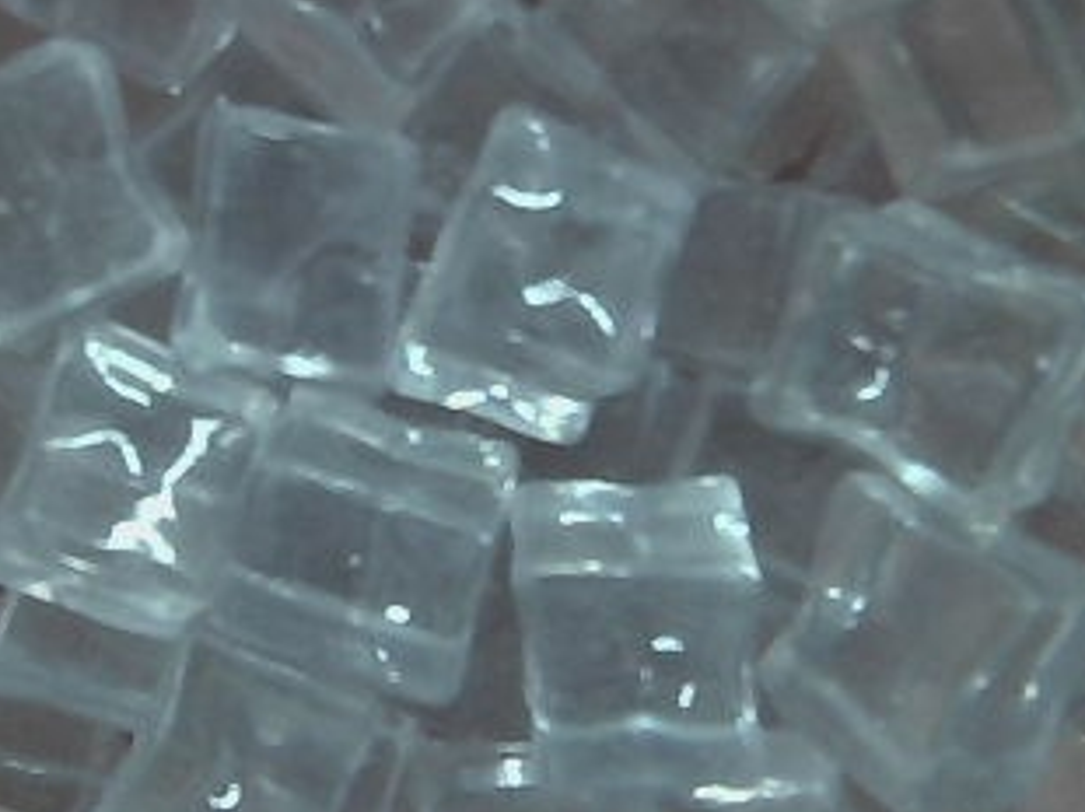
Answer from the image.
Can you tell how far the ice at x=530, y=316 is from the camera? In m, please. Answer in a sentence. The ice at x=530, y=316 has a depth from the camera of 0.149 metres.
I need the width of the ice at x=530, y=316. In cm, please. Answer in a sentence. To grasp the ice at x=530, y=316, the gripper must open about 2.1 centimetres.
